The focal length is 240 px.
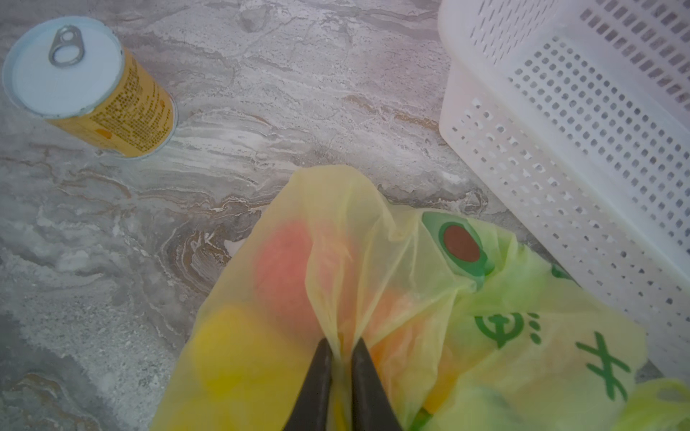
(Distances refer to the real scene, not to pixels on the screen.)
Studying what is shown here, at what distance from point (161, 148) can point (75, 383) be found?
0.584 feet

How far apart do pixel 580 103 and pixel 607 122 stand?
3.0cm

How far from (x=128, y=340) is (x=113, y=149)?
14.2 centimetres

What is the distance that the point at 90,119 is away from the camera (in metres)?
0.165

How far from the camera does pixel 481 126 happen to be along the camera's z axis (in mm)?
165

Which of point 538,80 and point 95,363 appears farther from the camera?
point 538,80

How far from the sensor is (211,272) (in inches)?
7.77

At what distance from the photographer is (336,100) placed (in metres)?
0.236

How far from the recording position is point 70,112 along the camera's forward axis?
15.8 cm

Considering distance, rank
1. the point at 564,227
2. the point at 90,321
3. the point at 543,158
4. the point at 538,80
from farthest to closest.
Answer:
the point at 538,80
the point at 90,321
the point at 564,227
the point at 543,158

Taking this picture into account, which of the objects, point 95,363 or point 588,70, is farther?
point 588,70

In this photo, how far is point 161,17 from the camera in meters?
0.247

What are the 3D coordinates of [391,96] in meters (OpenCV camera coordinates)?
(0.048, -0.106, 0.239)

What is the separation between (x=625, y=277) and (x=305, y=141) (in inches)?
9.54

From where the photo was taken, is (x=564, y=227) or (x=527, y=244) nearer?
(x=564, y=227)

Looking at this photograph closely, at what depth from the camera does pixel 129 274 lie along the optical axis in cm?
19.4

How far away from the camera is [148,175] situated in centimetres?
21.2

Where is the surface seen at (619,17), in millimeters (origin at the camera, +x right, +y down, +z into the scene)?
(260, -170, 227)

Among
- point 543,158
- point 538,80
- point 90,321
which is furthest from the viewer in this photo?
point 538,80

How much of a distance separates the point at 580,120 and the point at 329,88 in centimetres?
24.6

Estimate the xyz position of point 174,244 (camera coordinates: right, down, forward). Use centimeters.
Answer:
(-13.9, 2.5, 20.1)

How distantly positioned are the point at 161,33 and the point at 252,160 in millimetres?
162

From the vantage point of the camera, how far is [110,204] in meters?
0.205
